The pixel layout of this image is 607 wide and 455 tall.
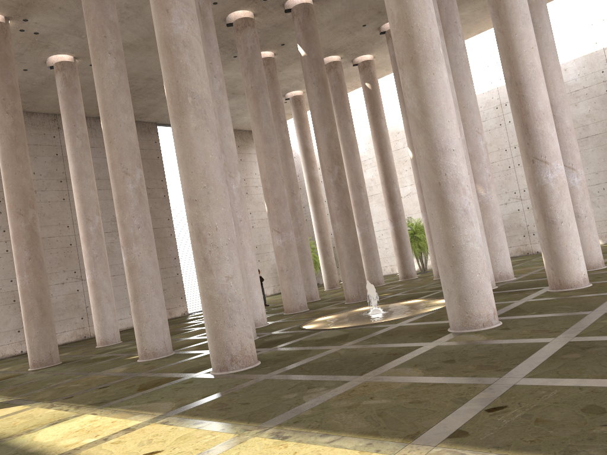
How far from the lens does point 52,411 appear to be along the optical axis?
8282mm

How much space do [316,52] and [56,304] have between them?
15509 mm

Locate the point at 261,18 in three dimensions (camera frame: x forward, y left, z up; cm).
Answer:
(1892, 153, 752)

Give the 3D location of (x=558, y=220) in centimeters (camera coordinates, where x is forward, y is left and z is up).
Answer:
(1120, -542, 15)

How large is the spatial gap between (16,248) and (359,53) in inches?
644

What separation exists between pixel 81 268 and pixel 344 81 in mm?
14716

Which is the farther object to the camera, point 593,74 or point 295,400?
point 593,74

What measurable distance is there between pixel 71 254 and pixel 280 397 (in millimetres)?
20201

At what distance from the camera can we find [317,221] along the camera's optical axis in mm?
27145

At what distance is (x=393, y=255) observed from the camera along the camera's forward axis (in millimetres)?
30078

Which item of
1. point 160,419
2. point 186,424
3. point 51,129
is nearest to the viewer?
point 186,424

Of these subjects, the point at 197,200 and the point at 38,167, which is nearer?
the point at 197,200

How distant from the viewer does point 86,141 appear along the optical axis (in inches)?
748

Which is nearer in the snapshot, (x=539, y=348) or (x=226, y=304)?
(x=539, y=348)

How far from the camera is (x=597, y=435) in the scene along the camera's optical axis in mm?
3722

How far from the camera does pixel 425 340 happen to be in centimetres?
847

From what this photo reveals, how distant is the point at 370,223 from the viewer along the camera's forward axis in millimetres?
23325

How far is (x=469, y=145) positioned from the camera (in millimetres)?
15634

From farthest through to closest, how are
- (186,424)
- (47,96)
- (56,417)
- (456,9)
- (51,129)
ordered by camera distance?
(51,129) → (47,96) → (456,9) → (56,417) → (186,424)

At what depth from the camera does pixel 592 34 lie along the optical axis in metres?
22.5

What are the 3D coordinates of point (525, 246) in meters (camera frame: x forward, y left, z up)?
(25.09, -10.60, -0.89)

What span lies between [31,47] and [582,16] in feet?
72.6

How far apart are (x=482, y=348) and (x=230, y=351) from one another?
4.05 meters
